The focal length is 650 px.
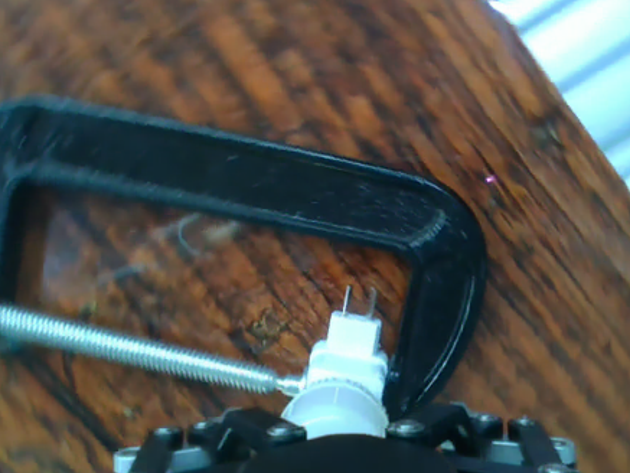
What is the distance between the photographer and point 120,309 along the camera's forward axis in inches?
14.96

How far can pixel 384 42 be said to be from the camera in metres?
0.349

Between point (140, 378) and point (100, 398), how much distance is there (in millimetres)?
27

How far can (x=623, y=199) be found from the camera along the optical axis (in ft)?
1.125

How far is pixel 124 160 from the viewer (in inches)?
14.17

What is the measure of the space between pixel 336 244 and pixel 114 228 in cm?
12.5

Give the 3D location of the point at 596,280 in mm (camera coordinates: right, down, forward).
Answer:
(154, 24, 348)

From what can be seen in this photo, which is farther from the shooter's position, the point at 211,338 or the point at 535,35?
the point at 211,338

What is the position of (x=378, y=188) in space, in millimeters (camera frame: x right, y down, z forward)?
(34, -26, 344)

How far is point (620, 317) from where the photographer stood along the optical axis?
1.145 ft

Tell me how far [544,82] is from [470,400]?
0.179 m

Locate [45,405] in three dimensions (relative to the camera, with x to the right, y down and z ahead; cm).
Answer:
(-15.5, 9.8, 39.1)

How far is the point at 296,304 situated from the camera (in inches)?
14.54

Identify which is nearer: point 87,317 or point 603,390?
point 603,390

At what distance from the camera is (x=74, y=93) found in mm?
371

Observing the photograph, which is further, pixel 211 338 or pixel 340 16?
pixel 211 338

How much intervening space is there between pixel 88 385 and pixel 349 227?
0.178 m

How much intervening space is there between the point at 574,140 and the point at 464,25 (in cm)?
8.5

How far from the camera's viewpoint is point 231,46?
0.359m

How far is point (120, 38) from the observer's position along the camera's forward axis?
1.198ft

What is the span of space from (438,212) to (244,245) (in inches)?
4.34
